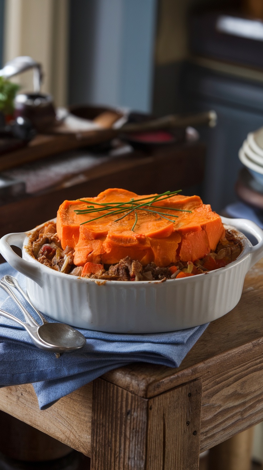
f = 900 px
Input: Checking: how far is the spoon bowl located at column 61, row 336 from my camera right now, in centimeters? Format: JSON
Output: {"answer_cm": 92.0}
